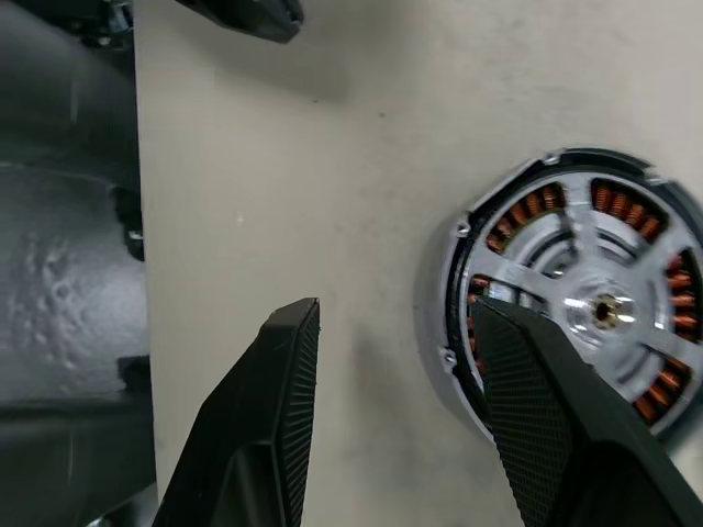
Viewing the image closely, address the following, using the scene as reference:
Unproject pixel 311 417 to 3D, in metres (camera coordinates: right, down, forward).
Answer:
(-0.006, 0.029, 0.081)

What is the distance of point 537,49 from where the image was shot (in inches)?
6.40

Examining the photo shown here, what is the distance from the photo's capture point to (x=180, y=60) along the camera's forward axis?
0.147 metres

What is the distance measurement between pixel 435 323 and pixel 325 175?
62mm

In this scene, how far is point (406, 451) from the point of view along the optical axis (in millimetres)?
141

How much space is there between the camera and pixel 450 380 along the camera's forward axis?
14.1 cm

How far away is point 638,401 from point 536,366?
0.274 ft

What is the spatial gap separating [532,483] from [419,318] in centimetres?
7.8

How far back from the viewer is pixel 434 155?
153 mm

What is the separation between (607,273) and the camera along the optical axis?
0.128 m

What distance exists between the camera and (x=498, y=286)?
0.129m

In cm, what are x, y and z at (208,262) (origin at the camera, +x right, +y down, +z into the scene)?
(-4.6, 0.0, 14.4)

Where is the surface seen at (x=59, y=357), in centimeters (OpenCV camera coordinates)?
(-49.4, 16.3, 74.1)

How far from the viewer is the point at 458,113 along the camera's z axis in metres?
0.156

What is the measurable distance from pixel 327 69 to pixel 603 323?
0.122 meters

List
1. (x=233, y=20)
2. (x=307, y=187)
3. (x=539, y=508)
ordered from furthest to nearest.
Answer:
(x=307, y=187) > (x=233, y=20) > (x=539, y=508)

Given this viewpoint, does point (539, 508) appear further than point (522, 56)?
No

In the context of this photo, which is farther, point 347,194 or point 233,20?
point 347,194

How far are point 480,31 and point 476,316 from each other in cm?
11.3

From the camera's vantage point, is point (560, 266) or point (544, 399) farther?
point (560, 266)

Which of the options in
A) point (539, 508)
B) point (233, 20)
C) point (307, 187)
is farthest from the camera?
point (307, 187)

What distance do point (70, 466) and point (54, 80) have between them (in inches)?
10.17

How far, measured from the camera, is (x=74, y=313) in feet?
2.472
